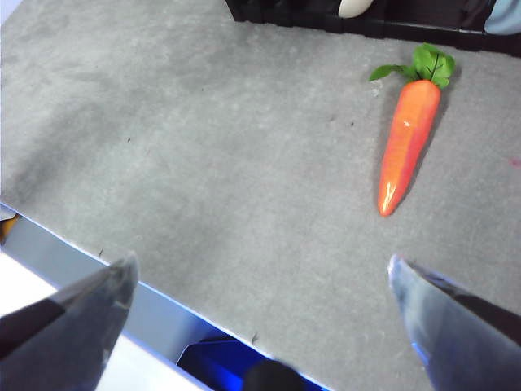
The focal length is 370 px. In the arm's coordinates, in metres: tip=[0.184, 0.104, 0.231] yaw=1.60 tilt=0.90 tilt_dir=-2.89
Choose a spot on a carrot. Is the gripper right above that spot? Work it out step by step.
Carrot: at (407, 142)
Going straight down, the gripper lands at: (331, 342)
Gap right in the image ≈ 0.089 m
Gap up in the image ≈ 0.173 m
Image right, in the arm's axes = (cos(yaw), sin(yaw)) = (cos(1.60), sin(1.60)) = (-0.029, 1.000)
Image up, in the arm's axes = (-sin(yaw), cos(yaw)) = (-1.000, -0.029)
Move = gap right · image right + gap up · image up = 0.089 · (-0.029, 1.000) + 0.173 · (-1.000, -0.029) = (-0.176, 0.084) m
Goal = tip + move = (0.184, 0.104) + (-0.176, 0.084) = (0.008, 0.188) m
Distance to move = √((-0.176)² + 0.084²) = 0.195 m
Lined up (within 0.02 m)? 0.195 ≥ 0.02, so no
